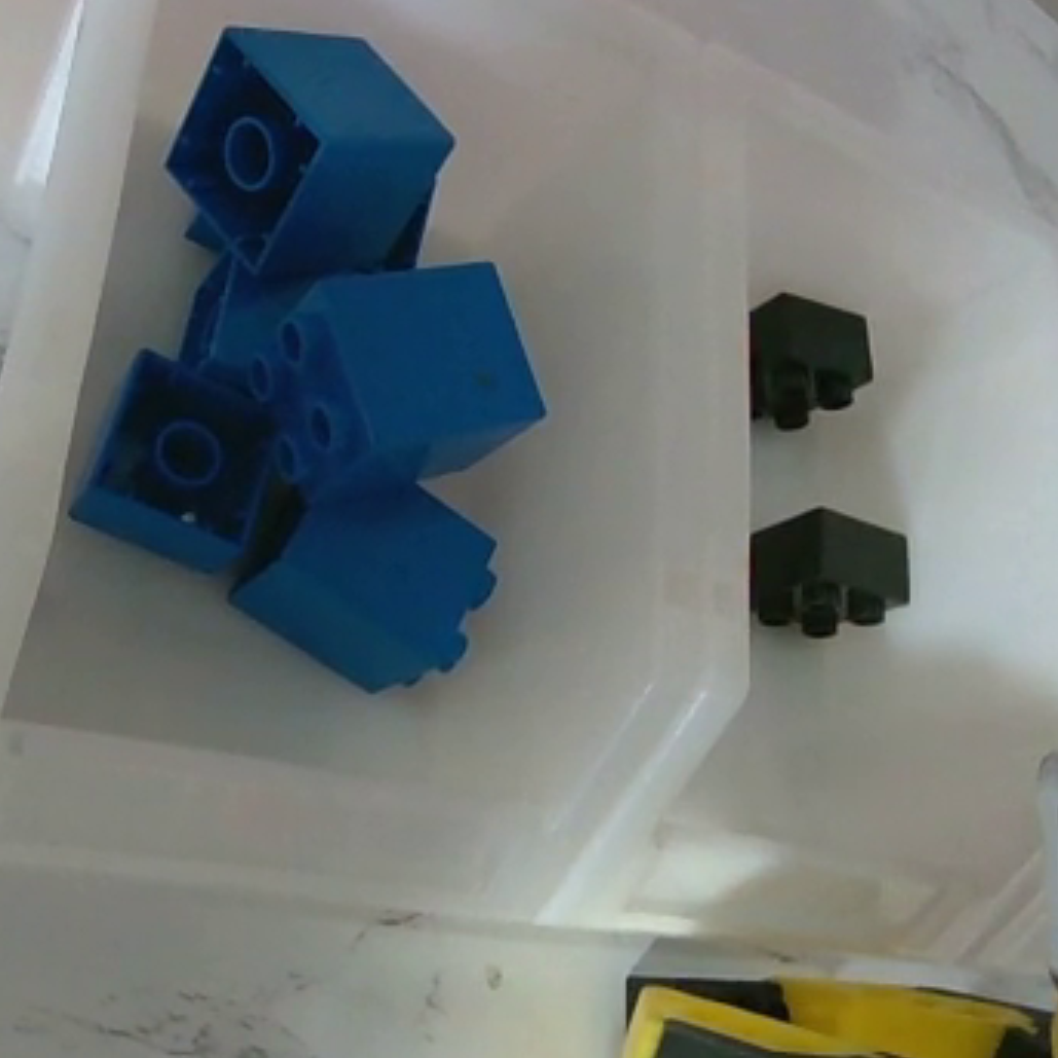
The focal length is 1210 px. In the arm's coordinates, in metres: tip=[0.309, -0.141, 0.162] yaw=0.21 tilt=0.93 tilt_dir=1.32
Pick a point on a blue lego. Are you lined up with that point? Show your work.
Blue lego: pixel (306, 158)
Going straight down, the gripper lands at: (28, 962)
Offset right in the image ≈ 0.021 m
Offset up in the image ≈ 0.141 m
Image right, in the arm's axes = (cos(yaw), sin(yaw)) = (cos(0.21), sin(0.21)) = (0.978, 0.208)
Image up, in the arm's axes = (-sin(yaw), cos(yaw)) = (-0.208, 0.978)
Move = offset right × image right + offset up × image up = 0.021 × (0.978, 0.208) + 0.141 × (-0.208, 0.978) = (-0.009, 0.142) m
Target = tip + move = (0.309, -0.141) + (-0.009, 0.142) = (0.300, 0.001) m
Length of the move = √((-0.009)² + 0.142²) = 0.142 m
Lined up (within 0.02 m)? 0.142 ≥ 0.02, so no
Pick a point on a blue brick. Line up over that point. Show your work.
Blue brick: pixel (177, 482)
Going straight down, the gripper lands at: (28, 962)
Offset right in the image ≈ 0.014 m
Offset up in the image ≈ 0.089 m
Image right, in the arm's axes = (cos(yaw), sin(yaw)) = (cos(0.21), sin(0.21)) = (0.978, 0.208)
Image up, in the arm's axes = (-sin(yaw), cos(yaw)) = (-0.208, 0.978)
Move = offset right × image right + offset up × image up = 0.014 × (0.978, 0.208) + 0.089 × (-0.208, 0.978) = (-0.005, 0.090) m
Target = tip + move = (0.309, -0.141) + (-0.005, 0.090) = (0.304, -0.051) m
Length of the move = √((-0.005)² + 0.090²) = 0.090 m
Lined up before moving (within 0.02 m)? 0.090 ≥ 0.02, so no
